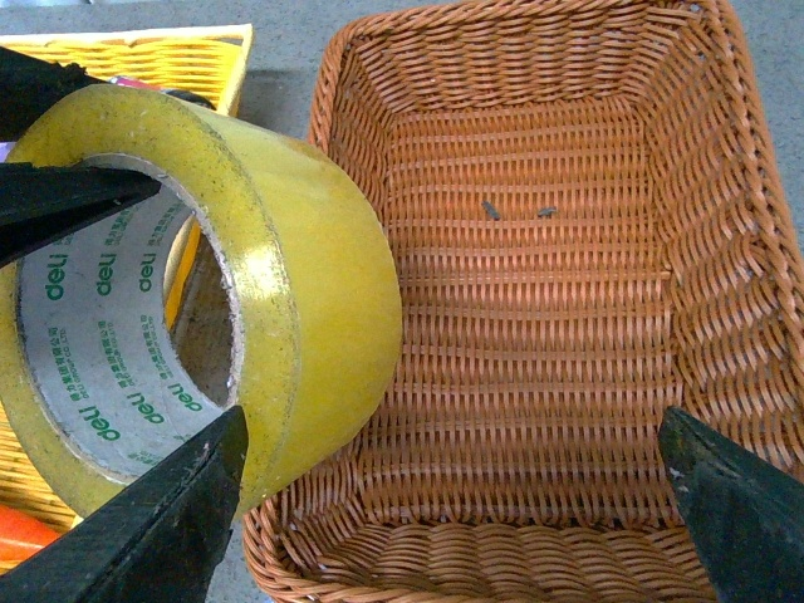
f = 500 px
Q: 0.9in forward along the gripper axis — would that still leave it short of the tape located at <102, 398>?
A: Yep.
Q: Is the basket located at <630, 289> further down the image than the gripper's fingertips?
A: Nope.
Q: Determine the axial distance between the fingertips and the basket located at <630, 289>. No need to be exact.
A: 17cm.
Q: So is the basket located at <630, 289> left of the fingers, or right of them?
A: Right.
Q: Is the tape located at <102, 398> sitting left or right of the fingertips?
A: Left.
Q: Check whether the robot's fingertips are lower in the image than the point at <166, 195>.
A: Yep.
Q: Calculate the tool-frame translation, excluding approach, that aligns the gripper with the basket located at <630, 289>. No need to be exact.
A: Right: 12cm, then down: 6cm.
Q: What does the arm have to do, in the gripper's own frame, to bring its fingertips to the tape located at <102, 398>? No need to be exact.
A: Left: 10cm, then down: 3cm, then forward: 4cm.
